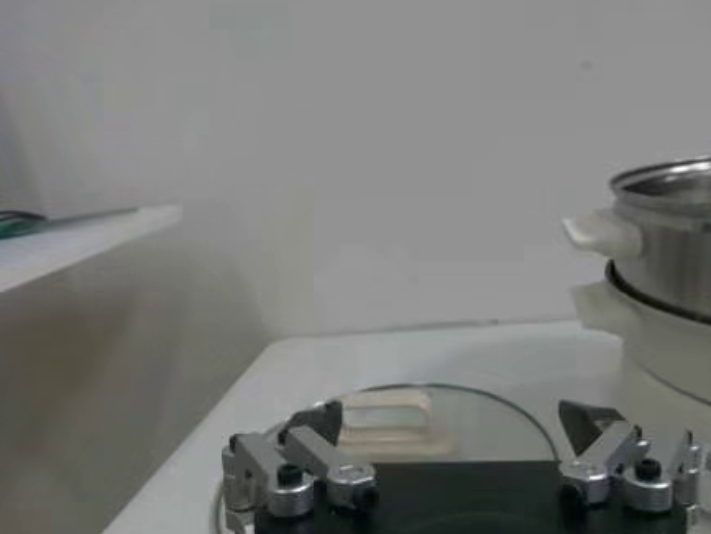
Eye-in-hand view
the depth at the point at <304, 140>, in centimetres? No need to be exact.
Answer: 70 centimetres.
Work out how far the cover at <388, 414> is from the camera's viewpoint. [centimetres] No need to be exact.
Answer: 44 centimetres.
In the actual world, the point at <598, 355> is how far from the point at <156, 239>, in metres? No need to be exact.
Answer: 0.59 metres.
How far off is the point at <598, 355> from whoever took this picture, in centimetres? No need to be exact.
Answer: 59 centimetres.
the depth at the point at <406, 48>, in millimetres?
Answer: 653 millimetres.
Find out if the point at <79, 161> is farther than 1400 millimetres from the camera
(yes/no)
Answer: No.
